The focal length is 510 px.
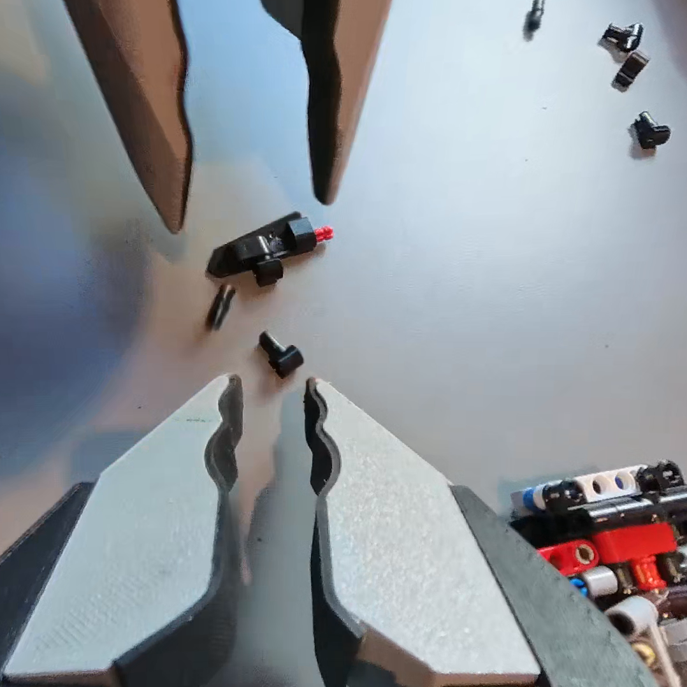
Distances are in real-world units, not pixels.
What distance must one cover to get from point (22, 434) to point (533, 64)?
0.260 metres

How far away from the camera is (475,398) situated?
0.181m

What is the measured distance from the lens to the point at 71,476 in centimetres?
13.4

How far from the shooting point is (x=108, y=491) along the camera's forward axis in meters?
0.084

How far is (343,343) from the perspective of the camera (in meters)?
0.177

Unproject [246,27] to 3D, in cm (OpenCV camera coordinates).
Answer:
(-4.2, -12.5, 23.1)

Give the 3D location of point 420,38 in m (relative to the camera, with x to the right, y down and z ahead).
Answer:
(0.029, -0.127, 0.254)

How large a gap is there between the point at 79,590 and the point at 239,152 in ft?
0.565

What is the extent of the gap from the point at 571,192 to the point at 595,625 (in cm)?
20.0

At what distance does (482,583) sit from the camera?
74mm

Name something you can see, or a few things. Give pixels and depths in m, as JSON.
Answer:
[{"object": "model", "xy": [643, 543], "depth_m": 0.141}, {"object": "sub-assembly", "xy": [262, 252], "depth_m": 0.176}, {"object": "axle", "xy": [220, 306], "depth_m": 0.166}, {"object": "L-shaped connector", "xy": [278, 353], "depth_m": 0.162}]

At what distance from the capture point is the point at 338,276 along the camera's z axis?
0.189 metres

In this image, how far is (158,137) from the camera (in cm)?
13.1

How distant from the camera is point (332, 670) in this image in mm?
70

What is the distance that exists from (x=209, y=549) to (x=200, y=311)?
10.6 cm
